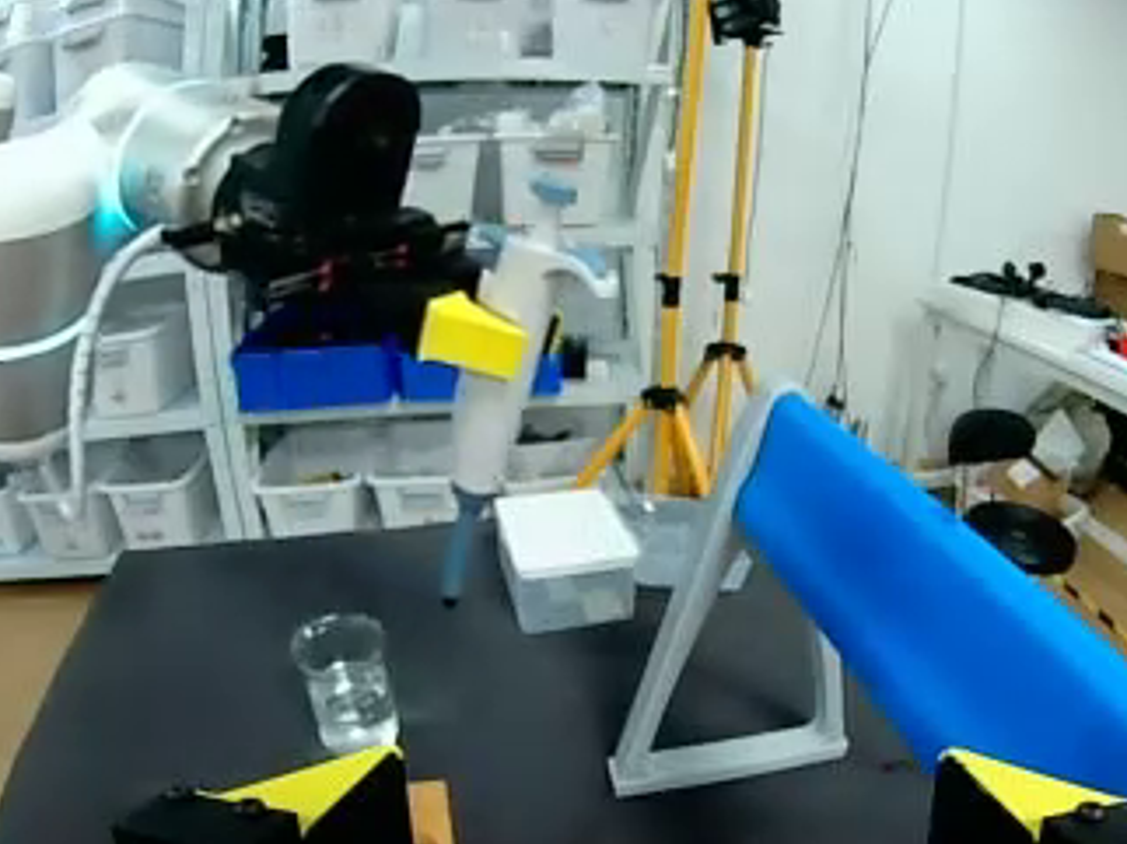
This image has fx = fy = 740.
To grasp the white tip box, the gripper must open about 114 mm.
